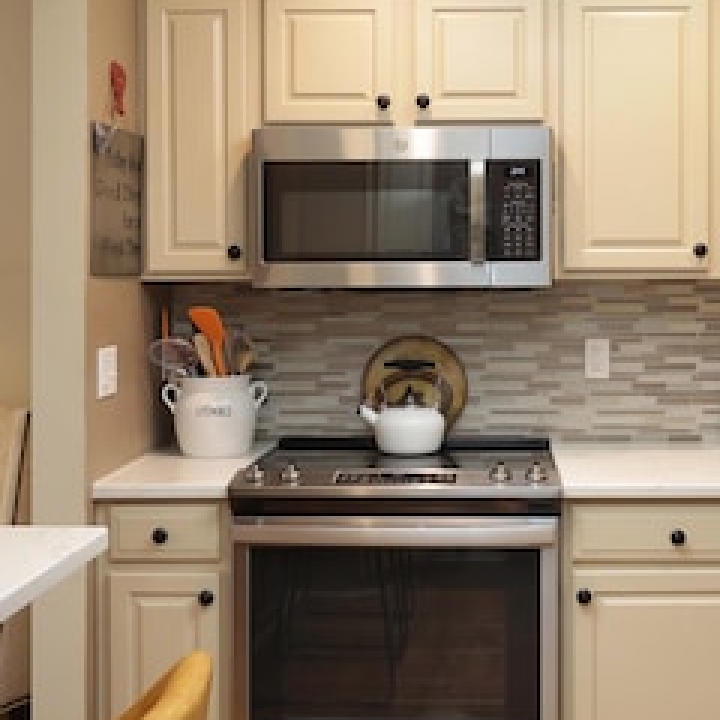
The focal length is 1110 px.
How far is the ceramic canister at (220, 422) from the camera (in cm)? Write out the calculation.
Edges: (160, 396), (268, 396)
True span ≈ 27.9 cm
Apparent span = 268 - 160 = 108 px
Distance from the camera = focal length · true span / apparent span = 1110 · 27.9 / 108 = 286.8 cm
